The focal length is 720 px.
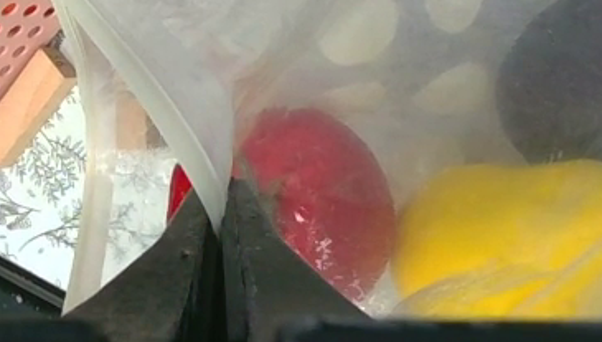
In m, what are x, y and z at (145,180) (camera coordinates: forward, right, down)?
(0.370, -0.082, 0.005)

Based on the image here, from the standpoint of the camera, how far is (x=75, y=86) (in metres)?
0.39

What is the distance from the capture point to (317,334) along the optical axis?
3.6 centimetres

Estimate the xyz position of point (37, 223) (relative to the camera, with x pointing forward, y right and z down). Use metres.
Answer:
(0.405, -0.154, 0.031)

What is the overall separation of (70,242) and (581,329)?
390 millimetres

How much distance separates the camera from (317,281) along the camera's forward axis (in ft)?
0.31

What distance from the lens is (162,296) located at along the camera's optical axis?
3.44 inches

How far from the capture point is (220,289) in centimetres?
10.2

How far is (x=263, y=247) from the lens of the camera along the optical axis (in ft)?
0.35

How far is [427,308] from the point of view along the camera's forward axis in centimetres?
25.6

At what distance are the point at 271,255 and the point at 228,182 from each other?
0.03m

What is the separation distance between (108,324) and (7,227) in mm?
370

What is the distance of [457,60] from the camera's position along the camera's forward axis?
0.958ft

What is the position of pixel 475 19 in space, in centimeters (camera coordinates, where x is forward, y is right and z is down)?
(29.2, 7.0, -6.1)

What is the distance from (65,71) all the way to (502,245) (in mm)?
240

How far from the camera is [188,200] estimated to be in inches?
5.15
